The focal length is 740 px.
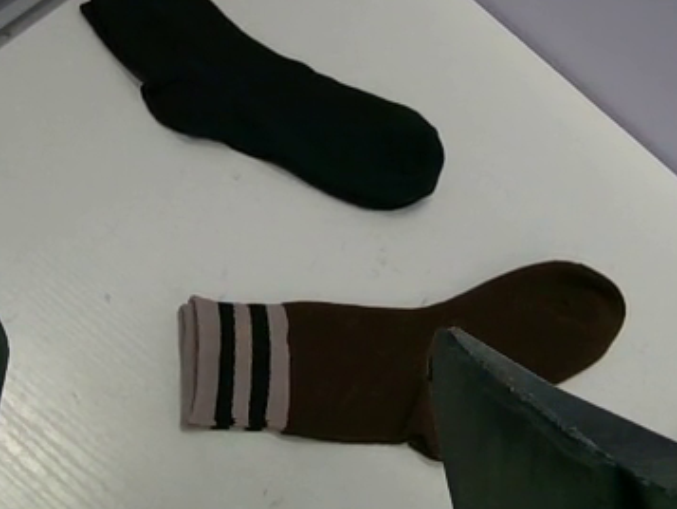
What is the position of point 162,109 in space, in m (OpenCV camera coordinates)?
(-0.110, -0.090, 0.453)

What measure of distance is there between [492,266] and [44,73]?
0.316 m

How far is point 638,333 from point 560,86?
0.204 m

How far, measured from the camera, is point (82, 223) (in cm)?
40.6

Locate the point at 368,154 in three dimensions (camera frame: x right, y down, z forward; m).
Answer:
(0.019, -0.066, 0.498)

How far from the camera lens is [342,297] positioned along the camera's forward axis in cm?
45.9

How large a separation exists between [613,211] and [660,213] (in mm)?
48

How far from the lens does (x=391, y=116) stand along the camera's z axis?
515 mm

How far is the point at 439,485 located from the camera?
0.438 metres

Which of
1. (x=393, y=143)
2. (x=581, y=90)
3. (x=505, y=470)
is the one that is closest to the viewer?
(x=505, y=470)

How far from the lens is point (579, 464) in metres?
0.088

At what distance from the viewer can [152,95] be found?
454mm

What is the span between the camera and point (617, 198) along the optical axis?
594 mm

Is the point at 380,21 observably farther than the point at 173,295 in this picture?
Yes

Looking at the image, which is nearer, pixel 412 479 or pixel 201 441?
pixel 201 441

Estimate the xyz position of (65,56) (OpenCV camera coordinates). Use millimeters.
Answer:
(-169, -123, 443)

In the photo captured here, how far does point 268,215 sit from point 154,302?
94 millimetres

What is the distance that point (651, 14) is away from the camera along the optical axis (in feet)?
1.832

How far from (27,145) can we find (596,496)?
15.63 inches

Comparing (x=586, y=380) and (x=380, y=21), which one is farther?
(x=380, y=21)

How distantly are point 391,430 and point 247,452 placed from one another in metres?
0.087

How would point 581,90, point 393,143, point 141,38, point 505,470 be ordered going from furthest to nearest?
point 581,90
point 393,143
point 141,38
point 505,470

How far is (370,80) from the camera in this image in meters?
0.537
